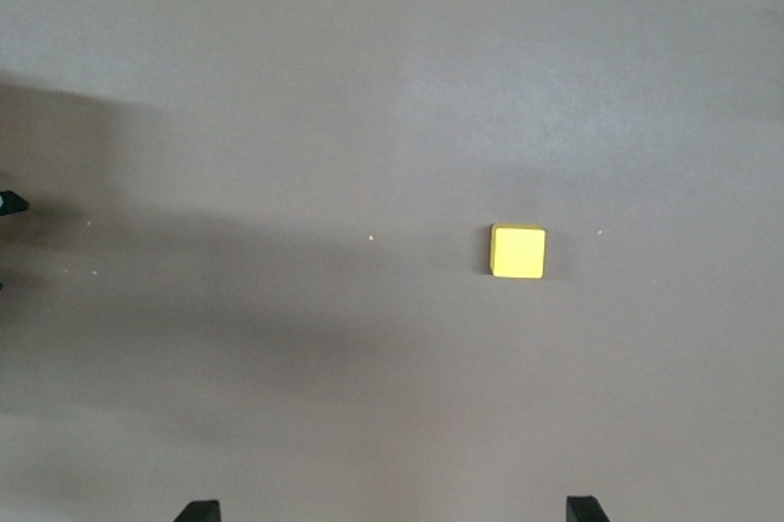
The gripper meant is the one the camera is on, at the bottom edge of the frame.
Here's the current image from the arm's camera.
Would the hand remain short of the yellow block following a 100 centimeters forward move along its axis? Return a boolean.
false

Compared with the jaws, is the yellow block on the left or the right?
right

